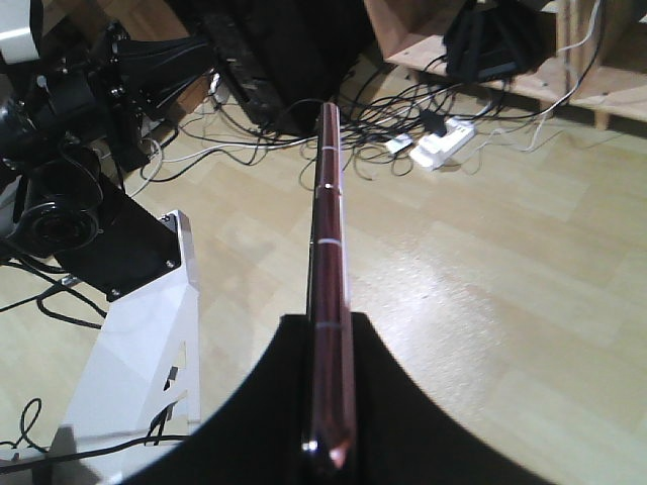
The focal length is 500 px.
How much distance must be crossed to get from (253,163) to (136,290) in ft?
3.876

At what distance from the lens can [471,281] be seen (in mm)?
1226

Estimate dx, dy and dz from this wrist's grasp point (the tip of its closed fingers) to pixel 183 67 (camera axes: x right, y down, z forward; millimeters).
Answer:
(-113, -159, 284)

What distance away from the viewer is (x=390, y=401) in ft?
0.260

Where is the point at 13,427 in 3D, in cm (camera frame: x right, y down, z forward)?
(-103.7, 67.3, 168.0)

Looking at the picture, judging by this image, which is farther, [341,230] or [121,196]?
[121,196]

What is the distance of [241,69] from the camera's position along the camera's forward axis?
156.3 centimetres

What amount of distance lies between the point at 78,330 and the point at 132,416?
1254 millimetres

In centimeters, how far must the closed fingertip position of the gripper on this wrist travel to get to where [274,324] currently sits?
128.1

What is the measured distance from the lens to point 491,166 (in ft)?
4.537

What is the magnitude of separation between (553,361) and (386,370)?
1.111m

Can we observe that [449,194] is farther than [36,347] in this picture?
No

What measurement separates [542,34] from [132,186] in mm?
1510

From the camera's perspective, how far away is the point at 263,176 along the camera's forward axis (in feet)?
5.621

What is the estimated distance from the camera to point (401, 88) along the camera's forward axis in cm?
167.8

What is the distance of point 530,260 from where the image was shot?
3.940 ft

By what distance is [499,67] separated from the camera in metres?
1.349

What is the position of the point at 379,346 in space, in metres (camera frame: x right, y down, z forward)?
(0.011, 0.024, 0.100)

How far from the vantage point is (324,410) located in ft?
0.287

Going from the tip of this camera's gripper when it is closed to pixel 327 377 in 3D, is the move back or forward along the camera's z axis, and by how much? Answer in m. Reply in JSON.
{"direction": "back", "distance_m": 0.030}

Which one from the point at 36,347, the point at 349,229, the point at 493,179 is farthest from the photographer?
the point at 36,347

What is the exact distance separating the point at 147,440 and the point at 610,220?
1098 mm

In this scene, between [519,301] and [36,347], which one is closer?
[519,301]

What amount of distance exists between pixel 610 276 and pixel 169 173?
1498 millimetres

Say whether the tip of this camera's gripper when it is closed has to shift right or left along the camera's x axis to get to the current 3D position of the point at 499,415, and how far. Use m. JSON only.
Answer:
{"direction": "right", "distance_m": 0.364}

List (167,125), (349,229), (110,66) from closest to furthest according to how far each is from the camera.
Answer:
(110,66) < (349,229) < (167,125)

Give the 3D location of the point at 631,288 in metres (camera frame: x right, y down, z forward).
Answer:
(0.658, 0.132, 1.083)
